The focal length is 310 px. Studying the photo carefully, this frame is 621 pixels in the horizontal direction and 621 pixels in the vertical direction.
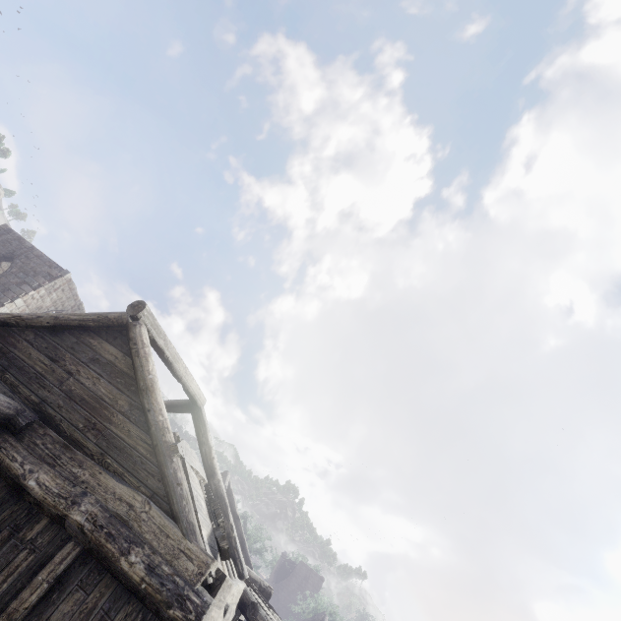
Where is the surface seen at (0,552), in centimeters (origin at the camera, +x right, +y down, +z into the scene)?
(-431, 336, 438)

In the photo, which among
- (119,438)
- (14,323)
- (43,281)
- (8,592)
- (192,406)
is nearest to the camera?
(8,592)

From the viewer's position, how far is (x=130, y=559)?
4477mm

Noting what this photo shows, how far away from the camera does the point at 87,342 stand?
22.6 feet

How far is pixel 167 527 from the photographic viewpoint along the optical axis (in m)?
4.90

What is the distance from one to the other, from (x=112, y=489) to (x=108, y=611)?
1.53 metres

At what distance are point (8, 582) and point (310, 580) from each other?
172ft

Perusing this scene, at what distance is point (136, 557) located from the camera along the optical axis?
450 centimetres

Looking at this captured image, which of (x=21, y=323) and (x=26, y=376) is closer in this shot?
(x=26, y=376)

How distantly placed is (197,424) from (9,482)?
5.58 meters

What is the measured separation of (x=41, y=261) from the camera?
20.3 meters

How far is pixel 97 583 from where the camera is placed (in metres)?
4.35

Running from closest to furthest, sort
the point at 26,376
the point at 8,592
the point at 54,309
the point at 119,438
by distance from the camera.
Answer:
the point at 8,592 → the point at 119,438 → the point at 26,376 → the point at 54,309

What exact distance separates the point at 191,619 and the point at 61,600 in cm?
173

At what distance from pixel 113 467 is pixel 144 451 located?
0.51 meters

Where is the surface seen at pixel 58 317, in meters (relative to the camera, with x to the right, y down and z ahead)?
(-5.66, 0.16, 7.05)

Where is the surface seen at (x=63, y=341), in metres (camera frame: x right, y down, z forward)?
(-5.42, 0.67, 6.89)

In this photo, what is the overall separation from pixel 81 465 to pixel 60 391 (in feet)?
5.63

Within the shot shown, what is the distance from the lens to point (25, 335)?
6.93 meters

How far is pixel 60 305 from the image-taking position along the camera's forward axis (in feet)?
69.9

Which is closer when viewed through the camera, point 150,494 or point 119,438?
point 150,494

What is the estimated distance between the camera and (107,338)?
22.9 ft

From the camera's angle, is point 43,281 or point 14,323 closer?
point 14,323
